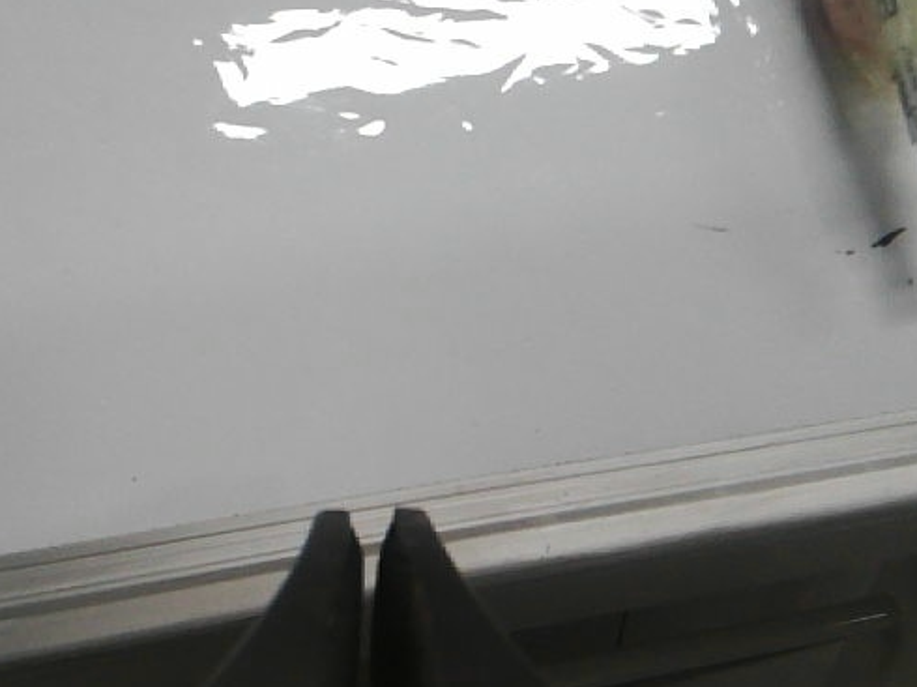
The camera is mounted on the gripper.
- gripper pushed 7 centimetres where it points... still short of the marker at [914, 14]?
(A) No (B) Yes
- (B) Yes
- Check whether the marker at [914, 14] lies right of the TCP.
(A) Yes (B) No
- (A) Yes
